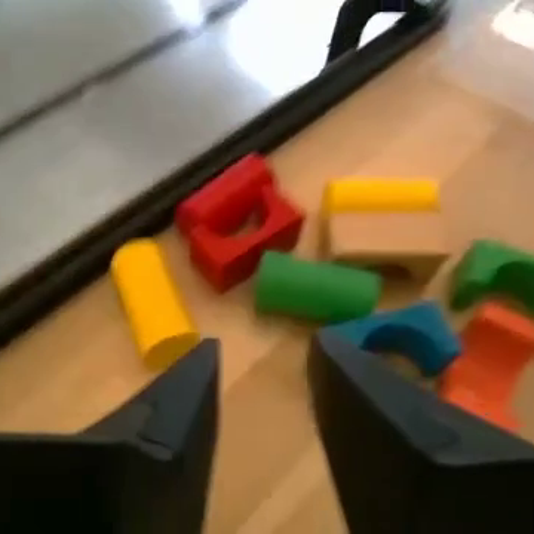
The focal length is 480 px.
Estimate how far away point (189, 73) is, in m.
1.869
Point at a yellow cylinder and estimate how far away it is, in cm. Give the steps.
Location: (162, 327)
Edges: (126, 314), (177, 291)
Apparent size = √((177 − 126)² + (314 − 291)²) = 56 px
Physical size ≈ 2.9 cm
Depth = focal length × physical size / apparent size = 480 × 2.9 / 56 = 24.9 cm
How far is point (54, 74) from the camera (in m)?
1.870
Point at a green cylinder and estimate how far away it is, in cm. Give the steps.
Location: (321, 291)
Edges: (256, 279), (375, 303)
Apparent size = √((375 − 256)² + (303 − 279)²) = 121 px
Physical size ≈ 6.0 cm
Depth = focal length × physical size / apparent size = 480 × 6.0 / 121 = 23.8 cm
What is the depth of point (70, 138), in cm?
165.7
